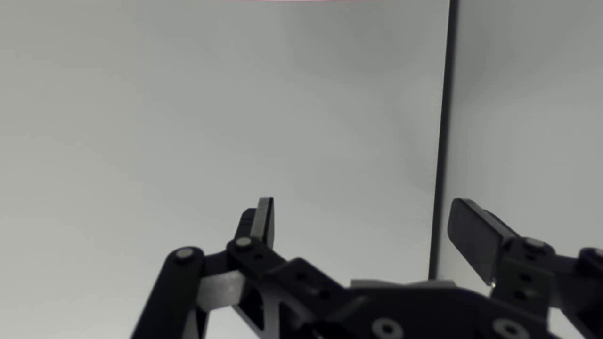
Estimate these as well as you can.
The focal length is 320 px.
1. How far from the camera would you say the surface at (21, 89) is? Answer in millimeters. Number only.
297
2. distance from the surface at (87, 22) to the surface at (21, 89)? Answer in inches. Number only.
3.5
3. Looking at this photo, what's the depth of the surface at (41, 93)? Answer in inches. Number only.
11.7
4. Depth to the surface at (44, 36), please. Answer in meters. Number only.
0.292
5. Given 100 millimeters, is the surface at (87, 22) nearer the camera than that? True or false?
false
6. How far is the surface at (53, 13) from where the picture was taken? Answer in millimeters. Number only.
289
